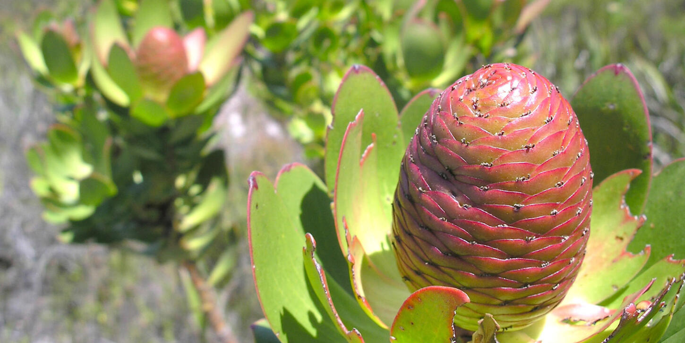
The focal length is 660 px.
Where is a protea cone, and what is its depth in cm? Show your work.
Position in the image: (495, 197)
Endpoints: (475, 329), (503, 64)
Size in pixels = √((503 − 475)² + (329 − 64)²) = 266 px
Physical size ≈ 4.5 cm
Depth = focal length × physical size / size in pixels = 660 × 4.5 / 266 = 11.2 cm
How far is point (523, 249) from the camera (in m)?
0.110
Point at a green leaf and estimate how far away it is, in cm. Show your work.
Position in the image: (366, 227)
Endpoints: (350, 124), (383, 324)
Size in pixels = √((383 − 350)² + (324 − 124)²) = 203 px
Physical size ≈ 4.0 cm
Depth = focal length × physical size / size in pixels = 660 × 4.0 / 203 = 13.0 cm
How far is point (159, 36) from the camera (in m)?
0.182
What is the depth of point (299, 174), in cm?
13.2
